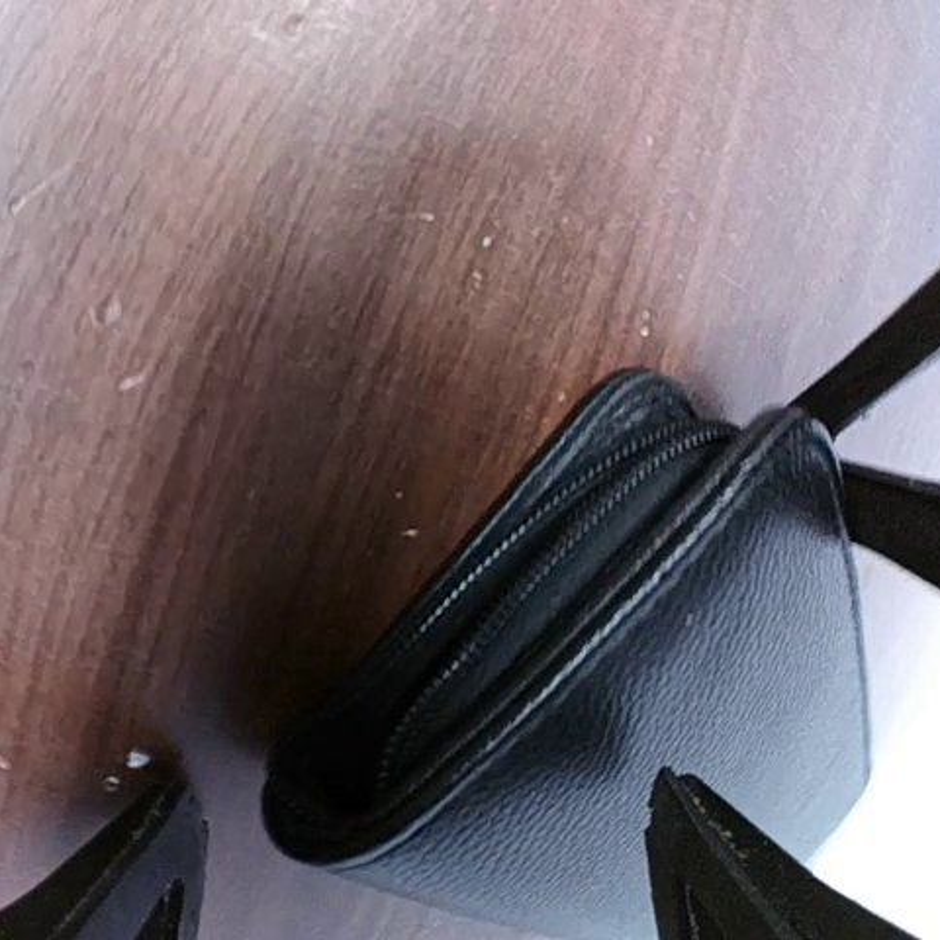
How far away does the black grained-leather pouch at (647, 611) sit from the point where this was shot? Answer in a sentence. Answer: The picture puts the black grained-leather pouch at a depth of 0.094 m.
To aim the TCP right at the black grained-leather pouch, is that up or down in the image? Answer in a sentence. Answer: To point right at the black grained-leather pouch, the image-frame shift for the gripper is up.
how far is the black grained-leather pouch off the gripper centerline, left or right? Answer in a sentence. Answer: The lateral offset of the black grained-leather pouch from the gripper fingertips is 0.033 m to the right.
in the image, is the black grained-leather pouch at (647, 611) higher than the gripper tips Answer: Yes.
